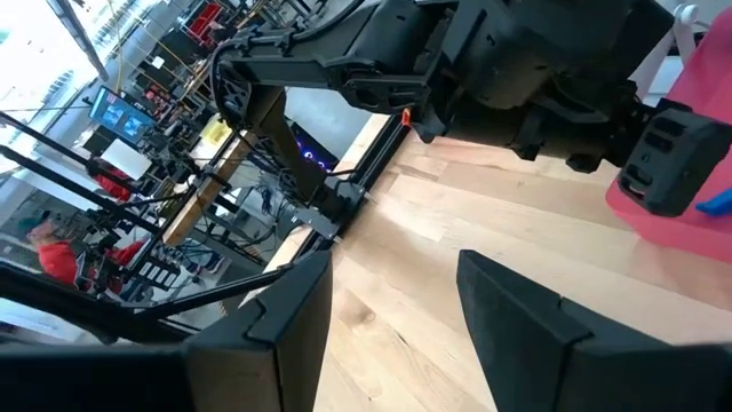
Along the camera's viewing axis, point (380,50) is 25 cm out.
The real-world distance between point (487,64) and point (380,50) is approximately 8 cm.
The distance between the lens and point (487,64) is 20 cm.
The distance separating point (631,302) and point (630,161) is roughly 20 cm.
